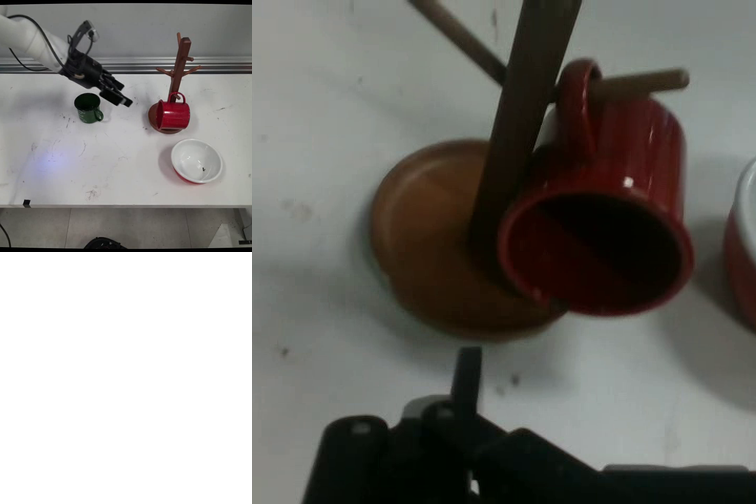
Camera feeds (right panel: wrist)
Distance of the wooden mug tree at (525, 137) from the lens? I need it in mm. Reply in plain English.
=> In camera coordinates, the wooden mug tree at (525, 137) has a depth of 324 millimetres.
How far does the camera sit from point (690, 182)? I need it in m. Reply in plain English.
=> Along the camera's viewing axis, point (690, 182) is 0.499 metres out.
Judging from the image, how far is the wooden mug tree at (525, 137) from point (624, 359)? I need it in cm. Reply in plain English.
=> The straight-line distance between the wooden mug tree at (525, 137) and point (624, 359) is 16.1 centimetres.
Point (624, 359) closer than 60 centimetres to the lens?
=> yes
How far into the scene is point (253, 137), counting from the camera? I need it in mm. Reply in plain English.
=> Seen from the camera, point (253, 137) lies at a depth of 441 millimetres.
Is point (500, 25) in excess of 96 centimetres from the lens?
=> no
